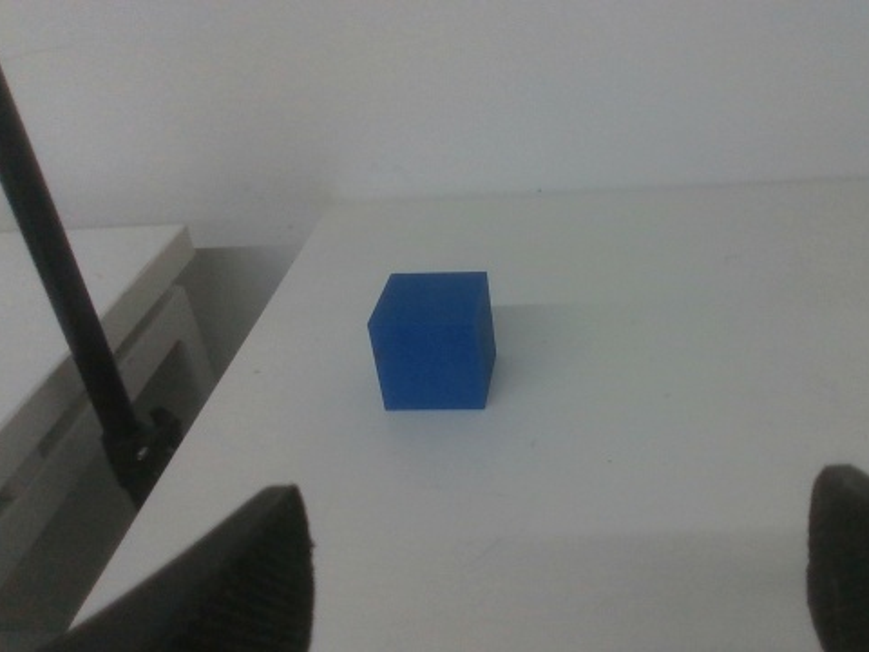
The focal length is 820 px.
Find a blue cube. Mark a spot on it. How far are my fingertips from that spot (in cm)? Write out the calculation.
Where the fingertips would meet: at (568, 540), depth ~ 11.9 cm
Blue cube: at (429, 323), depth ~ 36.3 cm
Forward = object depth - fingertip depth = 36.3 - 11.9 = 24.4 cm
Right of the fingertips ~ -5.3 cm
Down from the fingertips ~ -3.2 cm
Total distance = sqrt(forward**2 + right**2 + down**2) = sqrt(24.4**2 + (-5.3)**2 + (-3.2)**2) = 25.2 cm
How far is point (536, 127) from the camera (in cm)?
60.7
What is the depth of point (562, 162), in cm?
62.1
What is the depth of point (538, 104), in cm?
59.8
